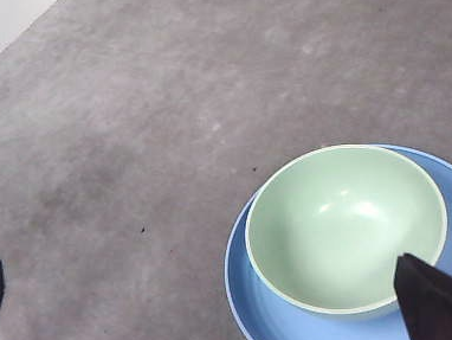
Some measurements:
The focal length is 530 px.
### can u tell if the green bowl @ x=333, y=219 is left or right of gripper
Right.

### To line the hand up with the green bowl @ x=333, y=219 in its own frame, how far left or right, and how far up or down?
Right: 11 cm, down: 14 cm.

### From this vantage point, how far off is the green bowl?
Approx. 43 cm.

